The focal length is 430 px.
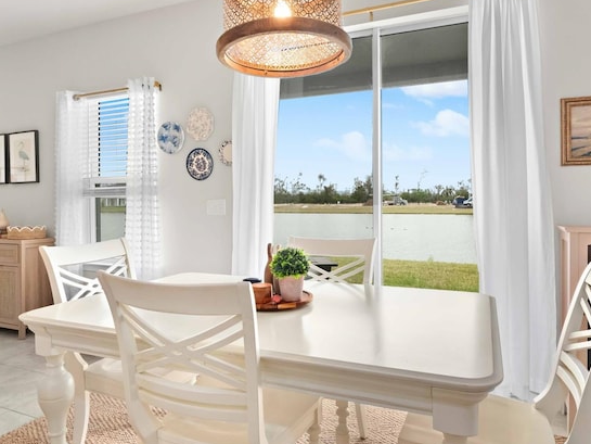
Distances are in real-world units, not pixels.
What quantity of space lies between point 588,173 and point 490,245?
2.20ft

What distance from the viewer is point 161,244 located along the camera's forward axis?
358cm

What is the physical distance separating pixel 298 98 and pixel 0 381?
2793 millimetres

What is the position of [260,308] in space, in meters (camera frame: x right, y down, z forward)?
(-0.12, 0.30, 1.53)

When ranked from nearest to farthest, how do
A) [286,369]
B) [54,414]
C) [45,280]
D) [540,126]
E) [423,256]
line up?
[286,369]
[54,414]
[540,126]
[423,256]
[45,280]

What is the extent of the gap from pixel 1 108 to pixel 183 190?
245cm

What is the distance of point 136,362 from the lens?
1.19m

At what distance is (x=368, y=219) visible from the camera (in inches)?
119

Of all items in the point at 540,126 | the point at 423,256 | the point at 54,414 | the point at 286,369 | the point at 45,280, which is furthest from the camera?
the point at 45,280

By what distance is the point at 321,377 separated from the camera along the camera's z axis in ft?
3.55

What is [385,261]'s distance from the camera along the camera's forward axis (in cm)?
303

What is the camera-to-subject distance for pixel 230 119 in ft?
10.9

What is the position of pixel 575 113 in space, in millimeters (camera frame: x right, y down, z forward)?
(1596, -618, 2450)

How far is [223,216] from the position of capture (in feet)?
11.0

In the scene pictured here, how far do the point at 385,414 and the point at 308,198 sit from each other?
154 cm

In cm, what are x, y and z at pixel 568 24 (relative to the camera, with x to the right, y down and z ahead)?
(156, -113, 246)

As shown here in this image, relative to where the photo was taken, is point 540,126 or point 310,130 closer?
point 540,126

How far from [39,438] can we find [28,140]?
3.09m

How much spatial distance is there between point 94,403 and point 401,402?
218 cm

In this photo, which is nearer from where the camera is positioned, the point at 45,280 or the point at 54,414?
the point at 54,414

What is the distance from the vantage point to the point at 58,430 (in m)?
1.55

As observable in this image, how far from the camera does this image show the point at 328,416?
94.4 inches

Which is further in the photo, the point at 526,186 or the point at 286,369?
the point at 526,186
